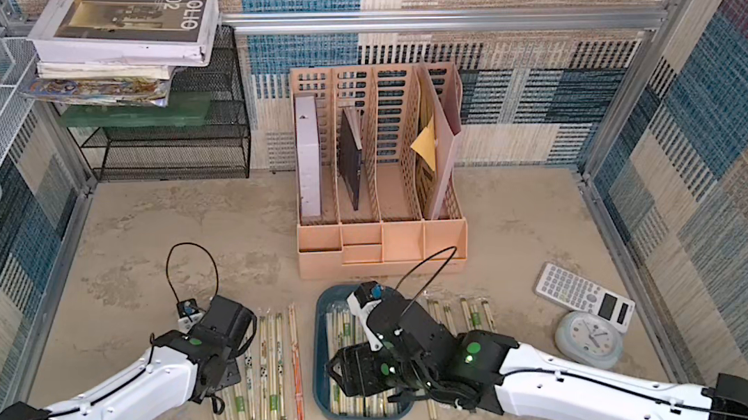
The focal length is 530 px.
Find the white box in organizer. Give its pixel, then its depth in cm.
(306, 112), 104.8 cm
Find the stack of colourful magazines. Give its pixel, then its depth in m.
(97, 84), 0.842 m
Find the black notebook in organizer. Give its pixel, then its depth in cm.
(348, 144), 103.9 cm
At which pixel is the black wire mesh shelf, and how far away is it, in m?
(220, 149), 1.221 m
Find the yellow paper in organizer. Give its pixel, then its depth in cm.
(424, 144), 90.6 cm
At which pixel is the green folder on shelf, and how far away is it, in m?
(175, 114), 0.964 m
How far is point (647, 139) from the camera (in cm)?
106.1
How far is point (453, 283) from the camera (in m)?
1.036
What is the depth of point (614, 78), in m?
1.098
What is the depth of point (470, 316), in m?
0.998
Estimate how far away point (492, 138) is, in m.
1.219
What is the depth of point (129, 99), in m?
0.819
